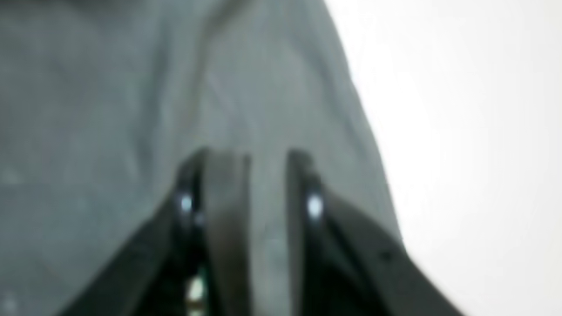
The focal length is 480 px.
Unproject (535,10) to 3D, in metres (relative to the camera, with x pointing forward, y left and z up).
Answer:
(0.242, -0.121, 0.070)

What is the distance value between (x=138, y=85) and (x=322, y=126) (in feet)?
0.226

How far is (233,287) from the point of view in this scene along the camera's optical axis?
0.301 ft

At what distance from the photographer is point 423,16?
212 mm

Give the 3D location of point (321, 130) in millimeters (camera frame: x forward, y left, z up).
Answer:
(184, -15, 10)

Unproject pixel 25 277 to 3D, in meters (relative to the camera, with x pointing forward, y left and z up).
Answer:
(0.136, 0.076, -0.035)

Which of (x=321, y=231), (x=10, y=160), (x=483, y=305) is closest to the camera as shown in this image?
(x=321, y=231)

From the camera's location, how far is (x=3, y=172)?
137 millimetres

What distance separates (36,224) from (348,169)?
0.111 metres

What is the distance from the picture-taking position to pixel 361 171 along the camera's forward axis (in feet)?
0.622

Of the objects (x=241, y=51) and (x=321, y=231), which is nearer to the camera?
(x=321, y=231)

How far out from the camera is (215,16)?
6.72 inches

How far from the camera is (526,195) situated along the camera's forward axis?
0.753 ft

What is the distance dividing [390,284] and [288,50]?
124 millimetres

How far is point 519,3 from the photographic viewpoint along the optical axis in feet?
0.781

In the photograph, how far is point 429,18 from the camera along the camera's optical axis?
0.699 feet

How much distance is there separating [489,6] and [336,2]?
82 mm

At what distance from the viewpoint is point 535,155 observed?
23.4cm

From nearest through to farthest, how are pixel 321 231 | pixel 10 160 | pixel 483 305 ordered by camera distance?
pixel 321 231, pixel 10 160, pixel 483 305

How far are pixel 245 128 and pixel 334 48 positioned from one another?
4.9cm

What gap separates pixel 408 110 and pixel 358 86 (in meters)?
0.026

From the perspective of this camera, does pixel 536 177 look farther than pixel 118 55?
Yes

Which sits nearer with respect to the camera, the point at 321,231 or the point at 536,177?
the point at 321,231
